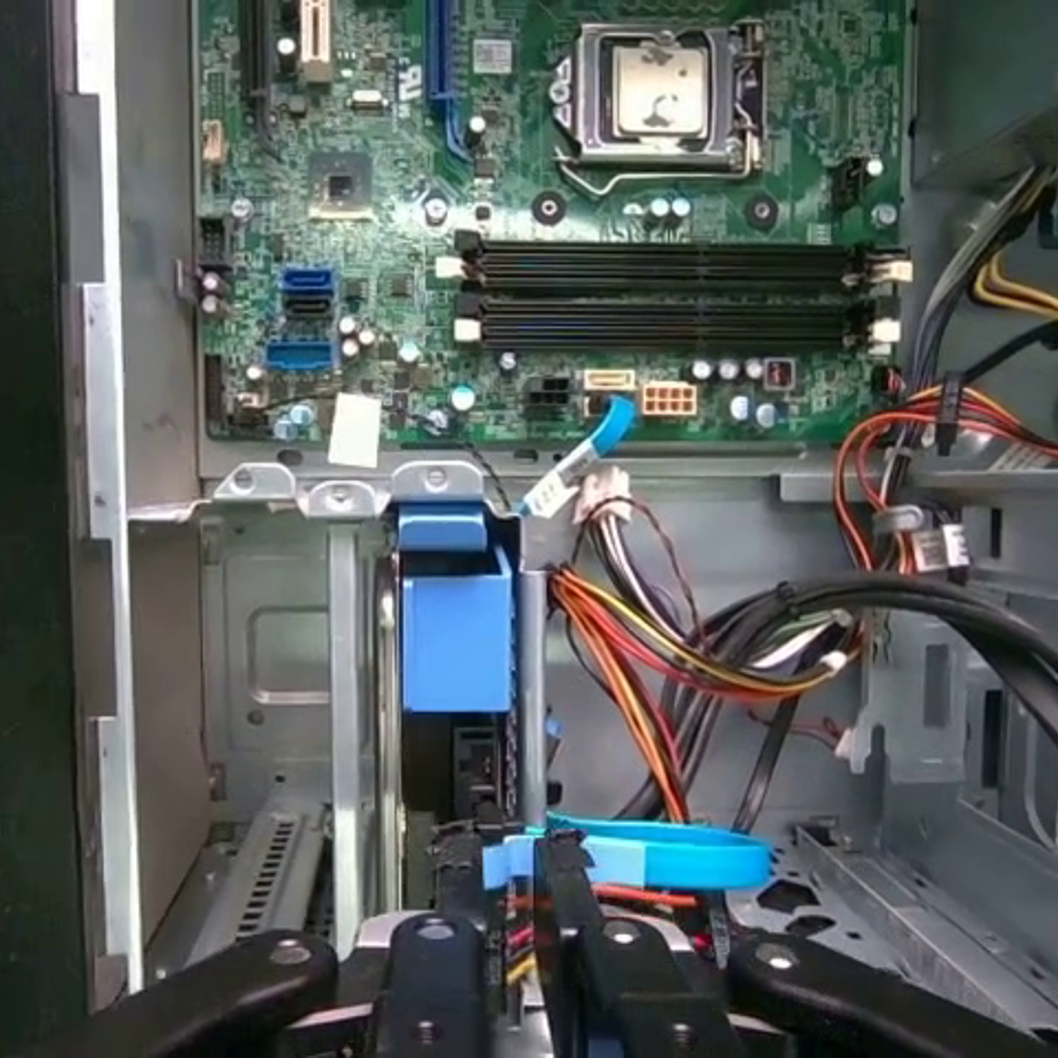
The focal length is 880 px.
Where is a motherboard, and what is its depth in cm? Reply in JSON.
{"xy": [488, 214], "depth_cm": 30.4}
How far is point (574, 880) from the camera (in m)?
0.13
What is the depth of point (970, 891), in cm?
27.7
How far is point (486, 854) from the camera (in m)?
0.15
